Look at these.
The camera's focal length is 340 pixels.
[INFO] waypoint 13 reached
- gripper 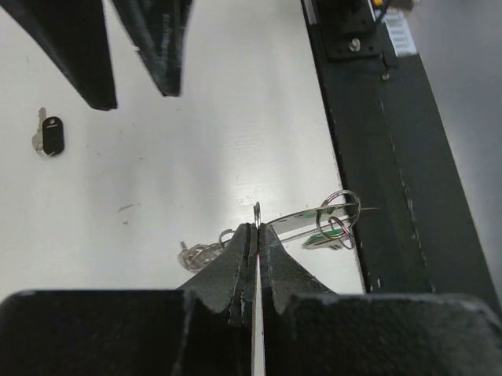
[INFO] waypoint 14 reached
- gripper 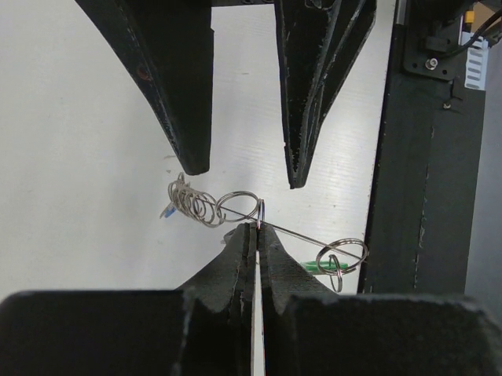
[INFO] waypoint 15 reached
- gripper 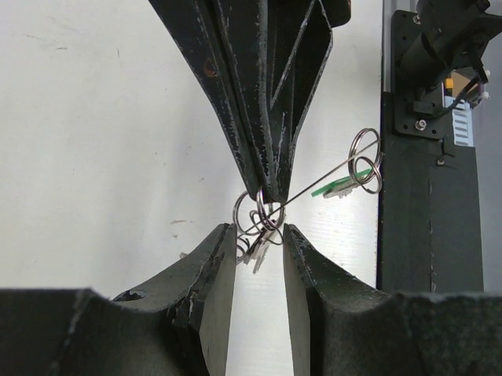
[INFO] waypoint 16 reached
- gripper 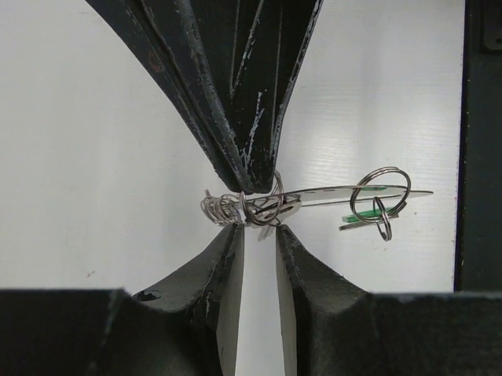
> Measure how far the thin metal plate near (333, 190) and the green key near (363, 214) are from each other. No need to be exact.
4 centimeters.
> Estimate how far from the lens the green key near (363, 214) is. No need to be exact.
37 centimeters.
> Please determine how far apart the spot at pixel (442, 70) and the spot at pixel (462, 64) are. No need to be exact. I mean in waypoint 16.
2 centimeters.
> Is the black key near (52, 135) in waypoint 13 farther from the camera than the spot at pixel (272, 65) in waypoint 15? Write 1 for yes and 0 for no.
1
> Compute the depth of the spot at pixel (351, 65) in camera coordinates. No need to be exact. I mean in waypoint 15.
46 centimeters.
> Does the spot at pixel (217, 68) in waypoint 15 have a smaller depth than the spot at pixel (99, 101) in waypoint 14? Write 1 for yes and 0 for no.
1
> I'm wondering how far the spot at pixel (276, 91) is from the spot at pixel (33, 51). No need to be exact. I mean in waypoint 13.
30 centimeters.
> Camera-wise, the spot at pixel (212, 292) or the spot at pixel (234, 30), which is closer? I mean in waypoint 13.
The spot at pixel (212, 292).
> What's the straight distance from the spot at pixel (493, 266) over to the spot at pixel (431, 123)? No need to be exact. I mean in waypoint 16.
16 centimeters.
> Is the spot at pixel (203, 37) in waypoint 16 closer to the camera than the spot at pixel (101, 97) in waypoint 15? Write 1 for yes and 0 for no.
1
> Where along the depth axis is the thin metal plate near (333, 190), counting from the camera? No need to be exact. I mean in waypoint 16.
37 centimeters.
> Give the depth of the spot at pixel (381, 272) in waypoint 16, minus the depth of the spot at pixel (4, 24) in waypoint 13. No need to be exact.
-8 centimeters.
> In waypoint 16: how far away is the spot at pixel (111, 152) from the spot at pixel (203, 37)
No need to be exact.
36 centimeters.
